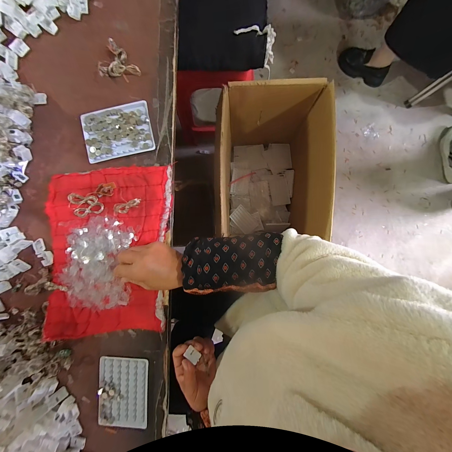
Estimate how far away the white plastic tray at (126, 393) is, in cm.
36.6
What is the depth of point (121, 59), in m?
0.354
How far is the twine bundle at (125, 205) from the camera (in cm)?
35.1
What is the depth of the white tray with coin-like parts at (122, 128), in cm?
36.3
